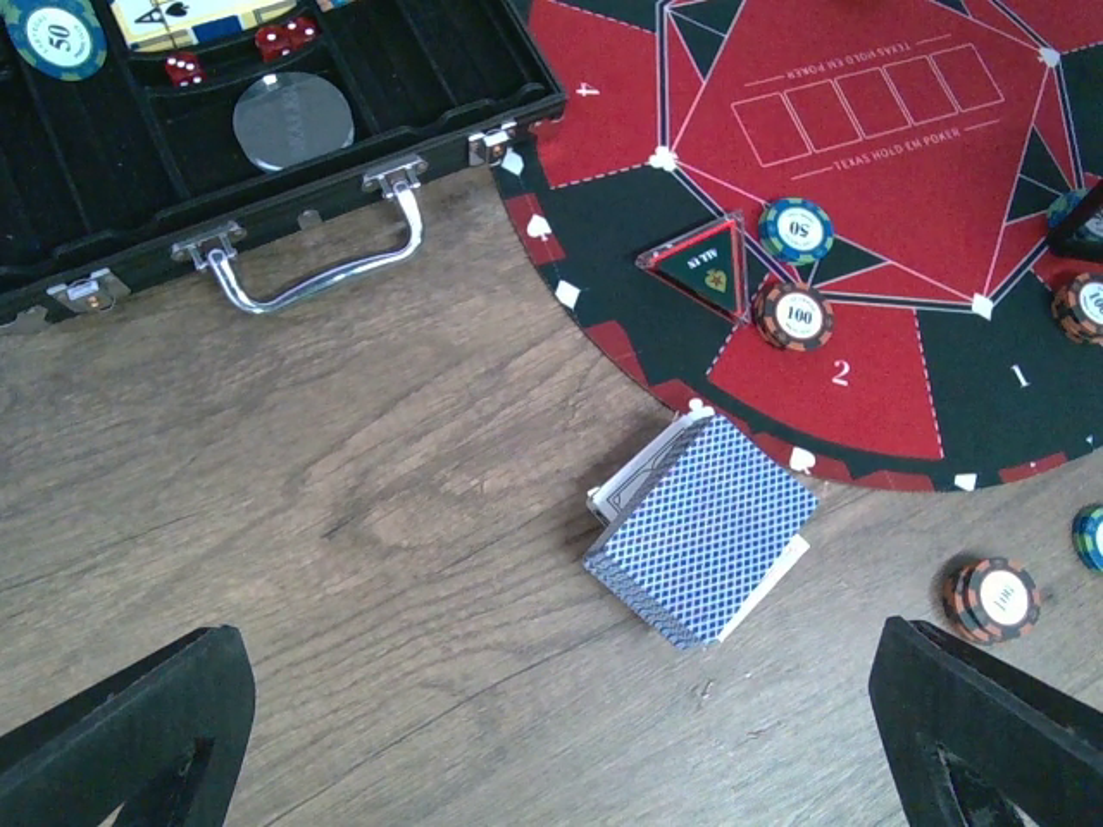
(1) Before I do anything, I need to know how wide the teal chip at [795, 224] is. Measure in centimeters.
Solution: My estimate is 4.2 centimeters.
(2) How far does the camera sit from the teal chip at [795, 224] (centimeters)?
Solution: About 38.0 centimeters.
